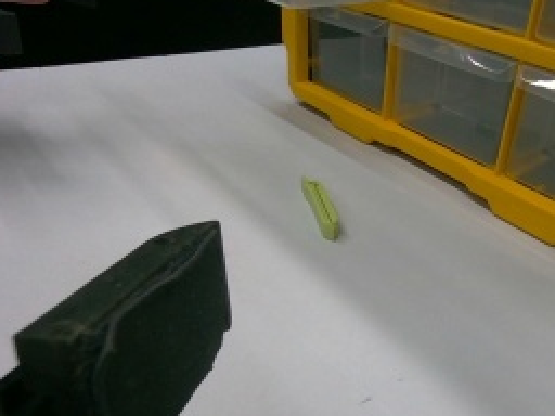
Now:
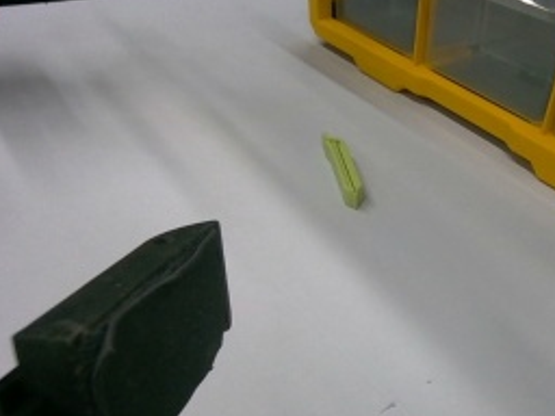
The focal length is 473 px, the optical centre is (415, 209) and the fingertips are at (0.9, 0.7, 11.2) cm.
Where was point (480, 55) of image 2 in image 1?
[441, 111]
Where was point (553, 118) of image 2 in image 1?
[504, 161]
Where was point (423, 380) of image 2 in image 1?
[396, 378]
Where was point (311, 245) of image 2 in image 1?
[293, 271]
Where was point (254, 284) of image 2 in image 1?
[242, 303]
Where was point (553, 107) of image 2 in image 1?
[504, 152]
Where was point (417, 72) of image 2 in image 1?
[386, 126]
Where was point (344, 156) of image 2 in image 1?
[322, 197]
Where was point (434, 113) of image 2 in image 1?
[401, 162]
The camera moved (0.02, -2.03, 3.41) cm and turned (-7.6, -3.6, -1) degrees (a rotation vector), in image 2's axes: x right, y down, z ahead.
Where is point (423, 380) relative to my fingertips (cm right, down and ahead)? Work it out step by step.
Match in image 1: (396, 378)
Lens distortion: small
With the camera's turn undone = (396, 378) rotated by (7.6, 3.6, 1) degrees = (424, 310)
Disparity in y = 310 − 380 = -70 px
Pixels from centre = 310 − 209 = 101 px
Depth = (focal length × move down − pixels from centre × move ahead) ÷ disparity = (473 × (-2.03) − 101 × 3.41) ÷ (-70) = (-960.19 − 344.41) ÷ (-70) = -1304.6 ÷ (-70) = 18.6 cm
Right of the camera = (x − centre x) × depth ÷ focal length = (423 − 415) × 18.6 ÷ 473 = 0.3 cm
Down from the camera = (y − centre y) × depth ÷ focal length = (380 − 209) × 18.6 ÷ 473 = 6.7 cm
From the fingertips = (right, down, depth) − fingertips = (0.3, 6.7, 18.6) − (0.9, 0.7, 11.2) = (-0.6, 6.0, 7.4) cm
Would the fingertips close on that exact spot? no
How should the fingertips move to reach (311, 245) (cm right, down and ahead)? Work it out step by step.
Match in image 1: (293, 271)
Lens distortion: small
With the camera's turn undone = (293, 271) rotated by (7.6, 3.6, 1) degrees = (325, 206)
Disparity in y = 206 − 245 = -39 px
Pixels from centre = 206 − 209 = -3 px
Depth = (focal length × move down − pixels from centre × move ahead) ÷ disparity = (473 × (-2.03) − (-3) × 3.41) ÷ (-39) = (-960.19 − (-10.23)) ÷ (-39) = -949.96 ÷ (-39) = 24.4 cm
Right of the camera = (x − centre x) × depth ÷ focal length = (311 − 415) × 24.4 ÷ 473 = -5.4 cm
Down from the camera = (y − centre y) × depth ÷ focal length = (245 − 209) × 24.4 ÷ 473 = 1.9 cm
From the fingertips = (right, down, depth) − fingertips = (-5.4, 1.9, 24.4) − (0.9, 0.7, 11.2) = (-6.3, 1.2, 13.2) cm
Would the fingertips close on that exact spot? no
